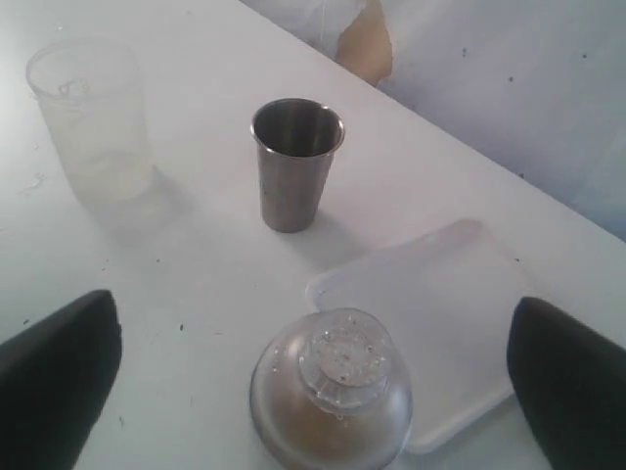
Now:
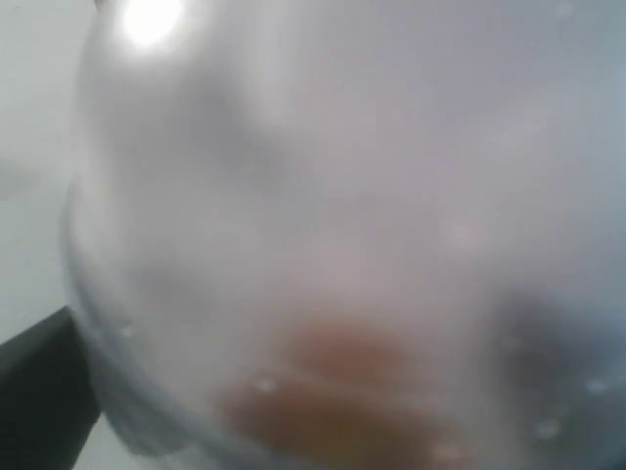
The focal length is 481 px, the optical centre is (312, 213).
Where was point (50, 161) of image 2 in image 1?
[202, 200]
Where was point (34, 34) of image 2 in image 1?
[196, 55]
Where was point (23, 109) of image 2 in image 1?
[187, 143]
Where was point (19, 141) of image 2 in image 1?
[184, 176]
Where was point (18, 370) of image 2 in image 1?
on the gripper
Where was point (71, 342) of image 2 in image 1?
on the gripper
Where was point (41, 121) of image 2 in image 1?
[198, 159]
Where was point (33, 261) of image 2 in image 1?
[190, 282]
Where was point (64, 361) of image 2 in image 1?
on the gripper
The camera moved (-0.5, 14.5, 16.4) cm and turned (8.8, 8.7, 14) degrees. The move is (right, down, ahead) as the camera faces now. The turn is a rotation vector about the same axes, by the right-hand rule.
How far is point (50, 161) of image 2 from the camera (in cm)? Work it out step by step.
In image 1: (202, 200)
Lens distortion: small
Without the rotation = (202, 200) rotated by (-8.8, -8.7, -14) degrees = (130, 313)
Parallax in y = 313 − 161 = 152 px
Pixels from centre = 313 − 213 = 100 px
Depth = (focal length × move down − pixels from centre × move ahead) ÷ parallax = (481 × 14.5 − 100 × 16.4) ÷ 152 = (6974.5 − 1640) ÷ 152 = 5334.5 ÷ 152 = 35.1 cm
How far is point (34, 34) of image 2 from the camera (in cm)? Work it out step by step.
In image 1: (196, 55)
Lens distortion: small
Without the rotation = (196, 55) rotated by (-8.8, -8.7, -14) degrees = (94, 169)
Parallax in y = 169 − 34 = 135 px
Pixels from centre = 169 − 213 = -44 px
Depth = (focal length × move down − pixels from centre × move ahead) ÷ parallax = (481 × 14.5 − (-44) × 16.4) ÷ 135 = (6974.5 − (-721.6)) ÷ 135 = 7696.1 ÷ 135 = 57.0 cm
